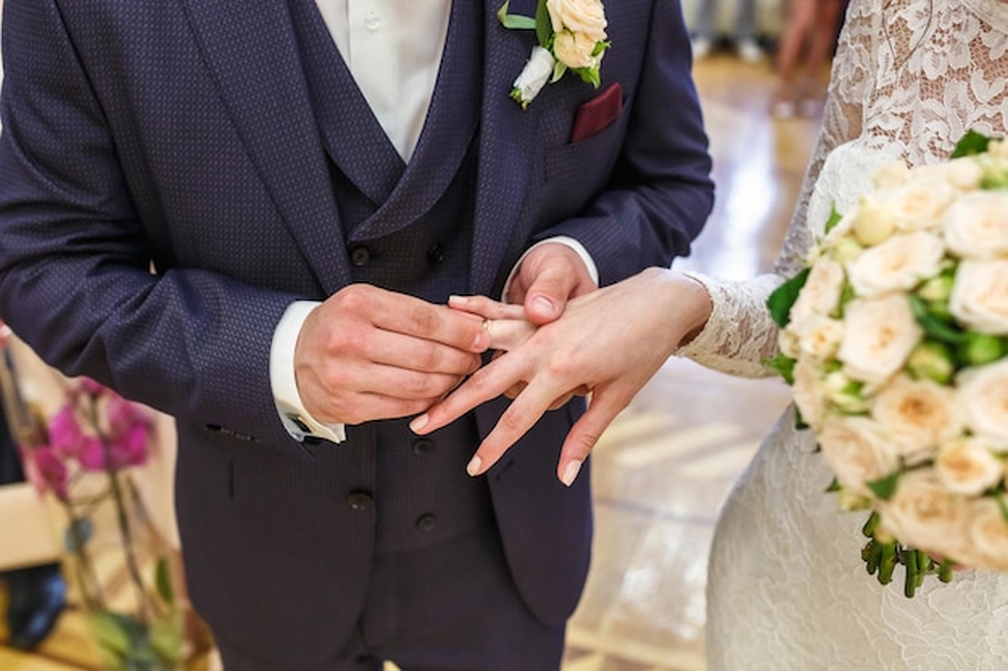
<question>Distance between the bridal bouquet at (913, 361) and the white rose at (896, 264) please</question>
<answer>The white rose at (896, 264) lies at a distance from the bridal bouquet at (913, 361) of about 2.2 inches.</answer>
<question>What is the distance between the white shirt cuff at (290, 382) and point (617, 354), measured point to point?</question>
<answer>The white shirt cuff at (290, 382) and point (617, 354) are 8.9 inches apart.</answer>
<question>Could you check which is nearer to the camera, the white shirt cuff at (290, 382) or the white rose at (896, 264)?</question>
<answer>Comparing the white shirt cuff at (290, 382) with the white rose at (896, 264), the nearer to the camera is the white rose.</answer>
